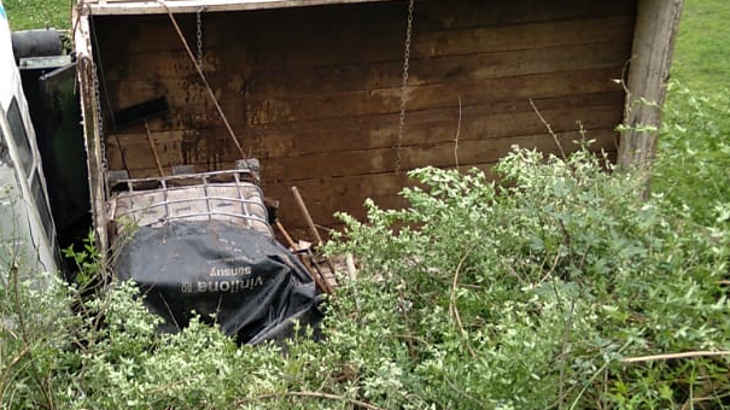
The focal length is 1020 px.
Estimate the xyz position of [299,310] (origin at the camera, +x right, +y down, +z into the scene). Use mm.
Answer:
(-307, 492, 4758)

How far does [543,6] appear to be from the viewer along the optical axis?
633cm

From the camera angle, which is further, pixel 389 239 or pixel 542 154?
pixel 542 154

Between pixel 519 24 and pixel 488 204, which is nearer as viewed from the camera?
pixel 488 204

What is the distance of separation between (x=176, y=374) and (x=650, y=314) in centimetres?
144

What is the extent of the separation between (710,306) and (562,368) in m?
0.46

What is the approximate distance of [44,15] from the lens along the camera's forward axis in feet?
30.9

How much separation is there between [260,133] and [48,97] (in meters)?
1.30

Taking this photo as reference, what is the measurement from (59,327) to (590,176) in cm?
209

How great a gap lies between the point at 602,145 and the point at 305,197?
1931 mm

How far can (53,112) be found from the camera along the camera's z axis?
19.1ft

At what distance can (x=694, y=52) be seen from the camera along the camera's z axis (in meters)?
9.07

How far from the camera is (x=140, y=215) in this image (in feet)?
16.5

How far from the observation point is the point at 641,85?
637 centimetres

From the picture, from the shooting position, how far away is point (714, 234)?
321 centimetres

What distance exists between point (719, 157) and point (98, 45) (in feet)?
11.3

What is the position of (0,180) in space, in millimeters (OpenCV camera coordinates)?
(-1711, -117, 4653)

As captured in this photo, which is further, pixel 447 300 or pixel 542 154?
pixel 542 154

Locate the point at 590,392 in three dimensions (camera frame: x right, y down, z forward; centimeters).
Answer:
(64, 54, 305)

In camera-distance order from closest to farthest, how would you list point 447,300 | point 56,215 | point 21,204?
point 447,300
point 21,204
point 56,215

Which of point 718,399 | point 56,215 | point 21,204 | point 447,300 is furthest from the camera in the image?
point 56,215

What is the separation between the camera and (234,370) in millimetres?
3207

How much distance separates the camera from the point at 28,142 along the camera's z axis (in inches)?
206
